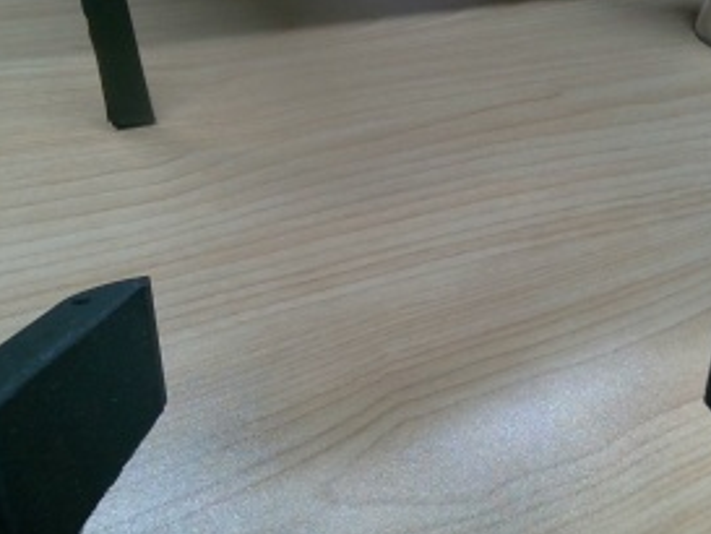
**Question:** How far is the spot at pixel (678, 92) from me, looking through this camera? Answer in a sentence.
**Answer:** From where the picture was taken, the spot at pixel (678, 92) is about 25.6 cm away.

**Question:** Estimate the distance from the camera to the spot at pixel (673, 311). Answer in a sentence.
**Answer:** The spot at pixel (673, 311) sits 16.0 cm from the camera.

**Question:** What's the camera depth reading for the spot at pixel (118, 45)? Answer in a sentence.
**Answer:** From the look of it, the spot at pixel (118, 45) is 18.5 cm from the camera.

**Question:** Assess if the spot at pixel (311, 449) is at a larger distance from the camera than the spot at pixel (167, 251). Answer yes or no.
**Answer:** No

**Question:** How much is the distance from the spot at pixel (311, 449) to the spot at pixel (118, 45)? Answer in a sentence.
**Answer:** The spot at pixel (311, 449) and the spot at pixel (118, 45) sit about 14.4 cm from each other.

